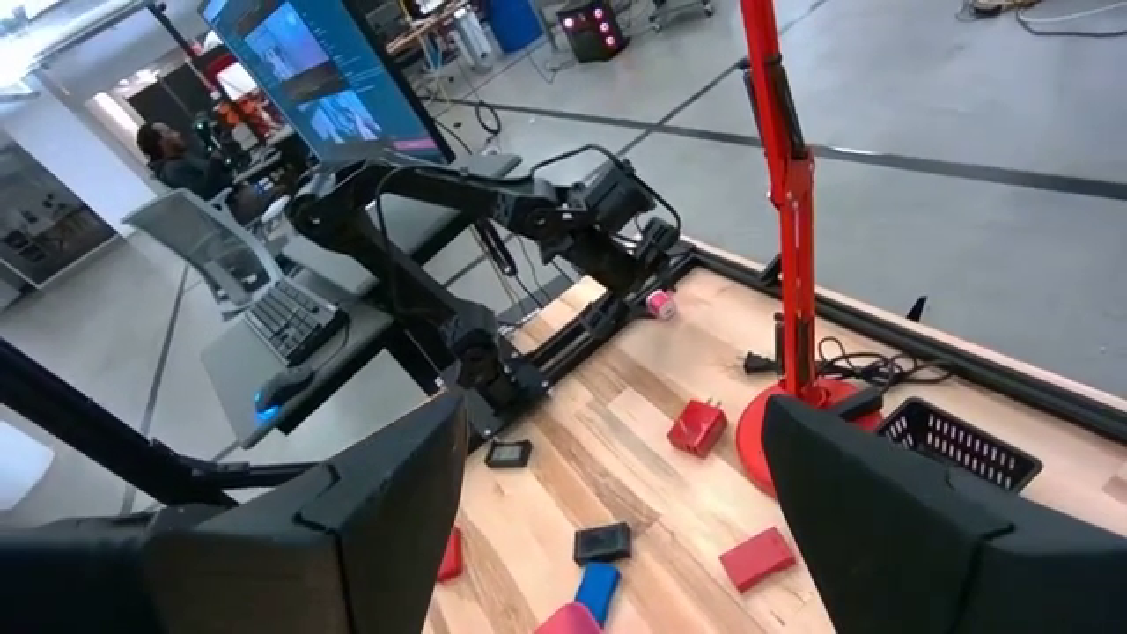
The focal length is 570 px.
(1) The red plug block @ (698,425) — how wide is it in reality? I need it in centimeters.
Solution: 4.9 centimeters
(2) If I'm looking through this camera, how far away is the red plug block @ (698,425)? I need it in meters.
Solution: 0.659 meters
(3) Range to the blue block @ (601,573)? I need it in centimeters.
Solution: 58.9 centimeters
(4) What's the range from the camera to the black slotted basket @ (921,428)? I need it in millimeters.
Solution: 534 millimeters
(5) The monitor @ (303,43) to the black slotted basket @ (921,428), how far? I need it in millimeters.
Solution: 1113 millimeters
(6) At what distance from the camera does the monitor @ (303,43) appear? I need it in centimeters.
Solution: 101.5 centimeters
